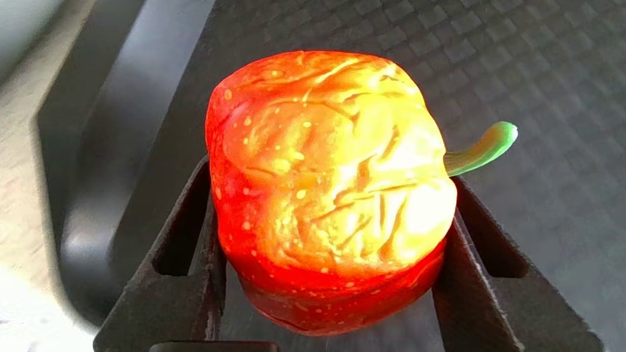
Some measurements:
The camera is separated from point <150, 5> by 19 centimeters.
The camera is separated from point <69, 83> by 18 centimeters.
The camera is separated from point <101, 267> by 18 centimeters.
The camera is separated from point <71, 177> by 17 centimeters.
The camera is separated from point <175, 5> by 21 centimeters.
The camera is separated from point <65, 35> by 21 centimeters.
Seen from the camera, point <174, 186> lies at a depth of 19 centimeters.
